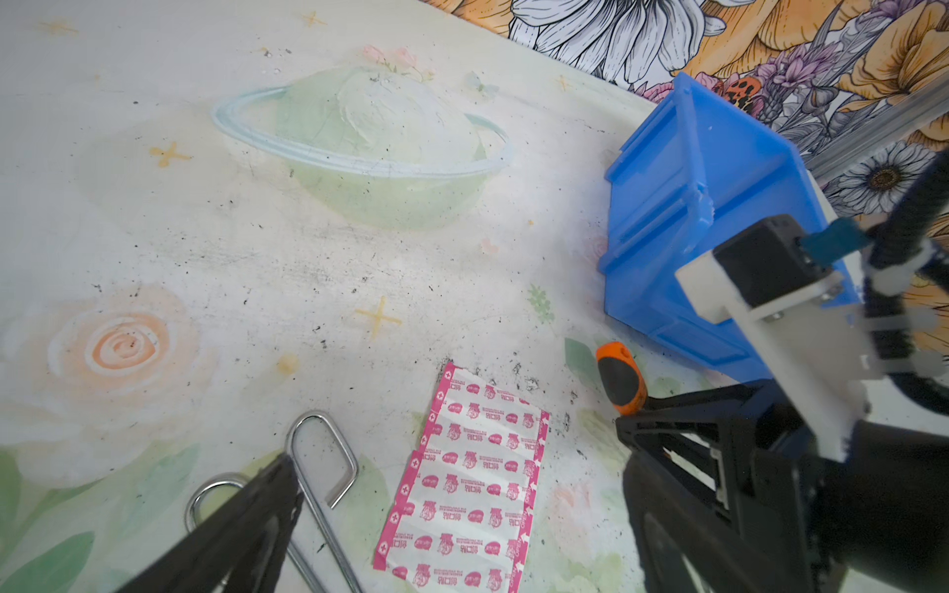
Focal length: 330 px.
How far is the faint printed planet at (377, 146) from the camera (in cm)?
30.0
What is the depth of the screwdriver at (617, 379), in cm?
21.4
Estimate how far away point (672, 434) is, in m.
0.21
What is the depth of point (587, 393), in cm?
27.7
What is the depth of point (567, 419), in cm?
26.0
